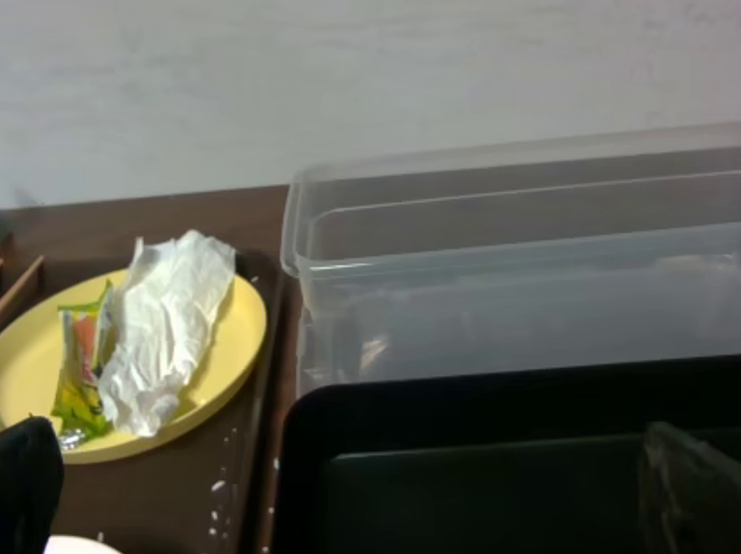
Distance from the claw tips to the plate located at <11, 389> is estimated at 342 millimetres.
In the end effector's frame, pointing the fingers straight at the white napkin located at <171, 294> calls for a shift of 115 millimetres to the left and 114 millimetres down.
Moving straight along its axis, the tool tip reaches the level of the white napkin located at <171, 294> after 275 millimetres.
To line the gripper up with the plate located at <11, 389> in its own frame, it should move 208 millimetres to the left and 155 millimetres down.
